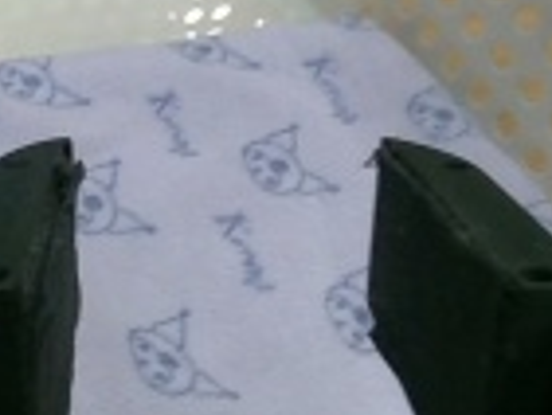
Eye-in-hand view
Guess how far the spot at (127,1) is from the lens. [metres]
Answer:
0.327 metres
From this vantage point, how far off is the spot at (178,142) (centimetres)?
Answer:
25.5 centimetres
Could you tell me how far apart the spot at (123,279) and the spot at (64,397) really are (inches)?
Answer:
5.1 inches
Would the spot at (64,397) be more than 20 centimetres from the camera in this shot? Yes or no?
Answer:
No
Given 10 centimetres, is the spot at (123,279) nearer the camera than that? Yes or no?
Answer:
No
